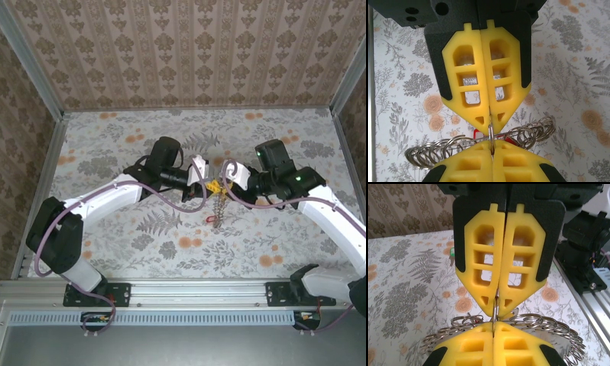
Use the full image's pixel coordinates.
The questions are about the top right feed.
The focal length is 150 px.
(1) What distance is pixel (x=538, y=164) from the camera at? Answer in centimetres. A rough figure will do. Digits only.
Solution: 6
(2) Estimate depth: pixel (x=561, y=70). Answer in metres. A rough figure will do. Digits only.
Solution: 0.36
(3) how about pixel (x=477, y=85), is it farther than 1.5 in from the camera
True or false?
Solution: True.
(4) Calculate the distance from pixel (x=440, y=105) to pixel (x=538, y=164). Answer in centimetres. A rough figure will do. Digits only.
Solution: 27
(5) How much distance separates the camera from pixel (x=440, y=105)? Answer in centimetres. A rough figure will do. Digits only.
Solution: 31
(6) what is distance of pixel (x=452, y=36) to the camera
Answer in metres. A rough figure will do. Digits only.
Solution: 0.07
